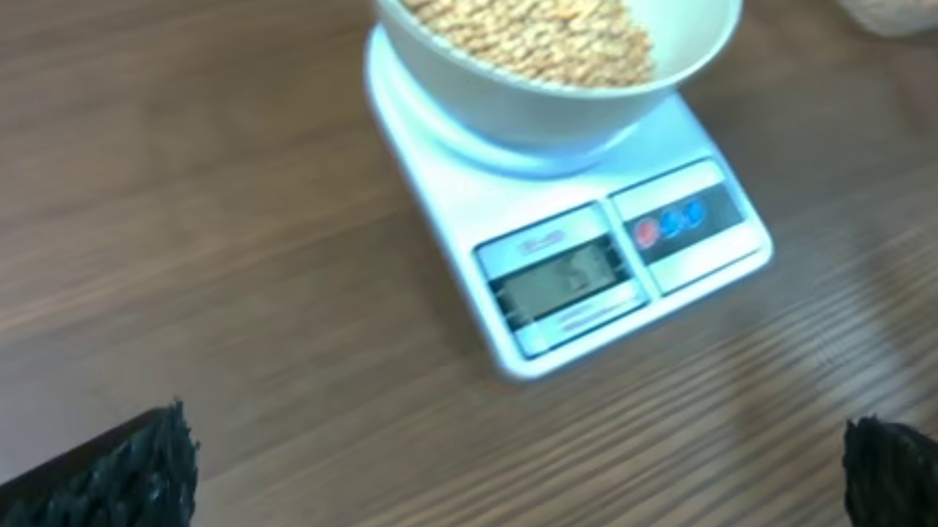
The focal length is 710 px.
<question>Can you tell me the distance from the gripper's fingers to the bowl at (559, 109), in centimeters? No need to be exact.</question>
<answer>Roughly 19 cm.</answer>
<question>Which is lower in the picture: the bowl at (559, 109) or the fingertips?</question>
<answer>The fingertips.</answer>
